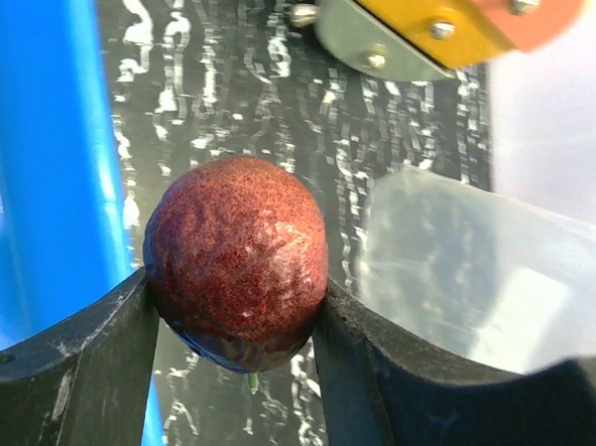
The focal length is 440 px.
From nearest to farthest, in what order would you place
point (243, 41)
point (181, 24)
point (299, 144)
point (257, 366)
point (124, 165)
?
1. point (257, 366)
2. point (124, 165)
3. point (181, 24)
4. point (243, 41)
5. point (299, 144)

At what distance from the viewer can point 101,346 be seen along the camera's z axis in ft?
0.24

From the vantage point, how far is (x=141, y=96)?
1.186 feet

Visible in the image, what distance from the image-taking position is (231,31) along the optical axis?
17.11 inches

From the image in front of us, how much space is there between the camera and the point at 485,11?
42.7 cm

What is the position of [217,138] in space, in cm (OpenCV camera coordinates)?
(-7.9, -8.2, 41.8)

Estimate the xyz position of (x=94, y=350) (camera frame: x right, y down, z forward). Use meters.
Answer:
(-0.034, 0.022, 0.069)

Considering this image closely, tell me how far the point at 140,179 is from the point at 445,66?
1.270ft

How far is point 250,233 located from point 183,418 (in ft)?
0.14

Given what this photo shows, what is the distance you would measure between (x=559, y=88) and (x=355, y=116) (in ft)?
1.58

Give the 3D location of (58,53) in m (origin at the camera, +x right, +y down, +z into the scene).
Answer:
(-0.124, -0.088, 0.210)

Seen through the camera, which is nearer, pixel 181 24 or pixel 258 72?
pixel 181 24

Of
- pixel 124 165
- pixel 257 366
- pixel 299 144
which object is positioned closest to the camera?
pixel 257 366

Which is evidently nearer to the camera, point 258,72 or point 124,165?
point 124,165

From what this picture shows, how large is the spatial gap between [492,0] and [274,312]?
42.1cm

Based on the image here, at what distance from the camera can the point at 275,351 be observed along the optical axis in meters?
0.08

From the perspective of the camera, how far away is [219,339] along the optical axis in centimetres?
11.0

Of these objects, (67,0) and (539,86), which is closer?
(67,0)

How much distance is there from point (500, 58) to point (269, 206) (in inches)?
37.19

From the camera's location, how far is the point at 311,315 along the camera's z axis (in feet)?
0.38

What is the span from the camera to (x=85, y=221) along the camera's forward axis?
0.22 meters

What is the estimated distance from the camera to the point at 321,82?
1.737 feet

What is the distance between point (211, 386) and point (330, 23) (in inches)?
14.93
